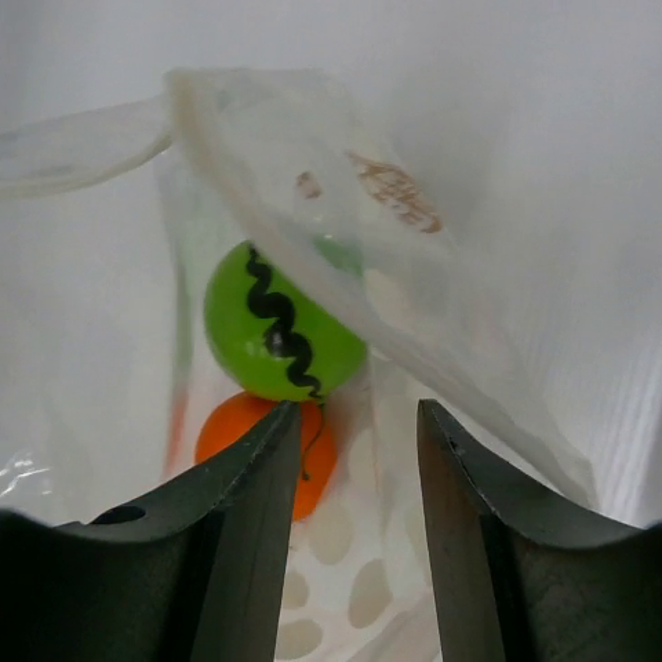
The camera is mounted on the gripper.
Determine the physical width of the green ball. Use centimetres. No need to be exact.
=> roughly 5 cm
Along whichever side is longest, how long is the green ball, in centimetres? No need to be exact.
=> roughly 7 cm
Find the distance between the small orange @ (237, 414) and the camera. Use centimetres. No need to be exact.
=> roughly 26 cm
What's the as-the-crow-flies distance from the green ball @ (275, 341) to the small orange @ (237, 414), in centimetres? No need to be exact.
=> roughly 5 cm
